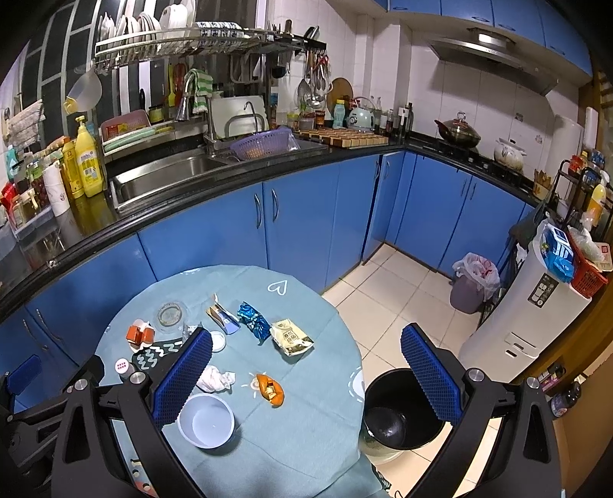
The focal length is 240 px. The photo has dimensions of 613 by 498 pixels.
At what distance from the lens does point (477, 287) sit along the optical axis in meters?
1.047

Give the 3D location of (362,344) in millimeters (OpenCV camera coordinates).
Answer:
(266, 397, 1046)

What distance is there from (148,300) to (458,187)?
149.4 centimetres

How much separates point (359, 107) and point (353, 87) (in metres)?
0.267

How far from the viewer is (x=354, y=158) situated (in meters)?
0.901

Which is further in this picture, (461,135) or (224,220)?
(461,135)

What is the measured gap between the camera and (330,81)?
117.6cm

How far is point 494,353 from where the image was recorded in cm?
72.8

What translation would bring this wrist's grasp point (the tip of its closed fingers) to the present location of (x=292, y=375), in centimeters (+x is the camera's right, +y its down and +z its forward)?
(-2.4, 15.2, 22.4)

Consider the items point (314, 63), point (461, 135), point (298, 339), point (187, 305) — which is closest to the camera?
point (298, 339)

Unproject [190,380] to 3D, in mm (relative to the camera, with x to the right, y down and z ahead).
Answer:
(-47, 49, 78)

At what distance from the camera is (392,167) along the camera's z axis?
3.893ft

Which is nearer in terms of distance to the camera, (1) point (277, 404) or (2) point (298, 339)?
(1) point (277, 404)

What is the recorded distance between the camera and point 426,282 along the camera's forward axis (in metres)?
1.396

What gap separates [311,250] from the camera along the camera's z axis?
0.988 m

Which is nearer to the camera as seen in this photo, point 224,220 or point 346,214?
point 224,220

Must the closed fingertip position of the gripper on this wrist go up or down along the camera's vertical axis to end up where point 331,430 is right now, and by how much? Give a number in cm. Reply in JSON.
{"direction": "down", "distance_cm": 21.3}

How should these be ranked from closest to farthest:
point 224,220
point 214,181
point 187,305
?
point 187,305 → point 214,181 → point 224,220

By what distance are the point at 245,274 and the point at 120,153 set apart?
2.403ft

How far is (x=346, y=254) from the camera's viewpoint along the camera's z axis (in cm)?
126.5

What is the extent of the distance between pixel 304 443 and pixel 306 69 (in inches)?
61.21

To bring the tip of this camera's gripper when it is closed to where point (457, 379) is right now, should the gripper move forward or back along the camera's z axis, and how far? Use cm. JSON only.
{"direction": "back", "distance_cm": 6.6}

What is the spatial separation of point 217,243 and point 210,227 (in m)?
0.056

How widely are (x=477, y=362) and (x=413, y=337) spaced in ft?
3.700

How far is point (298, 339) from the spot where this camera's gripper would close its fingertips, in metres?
0.275

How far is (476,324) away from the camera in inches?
43.91

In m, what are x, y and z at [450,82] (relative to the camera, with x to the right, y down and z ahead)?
(1.079, -1.329, 1.125)
